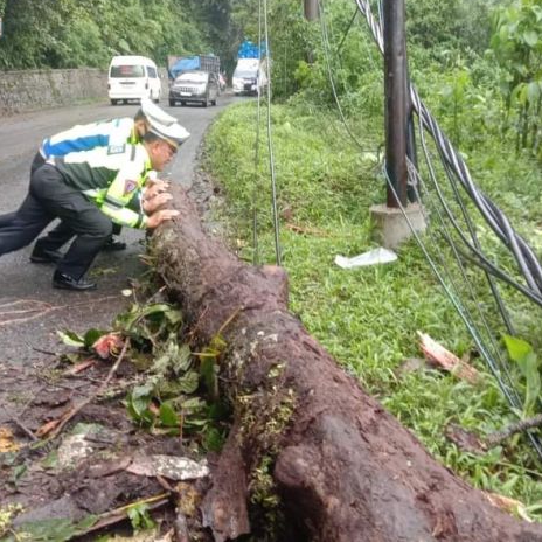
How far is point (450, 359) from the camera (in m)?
3.495
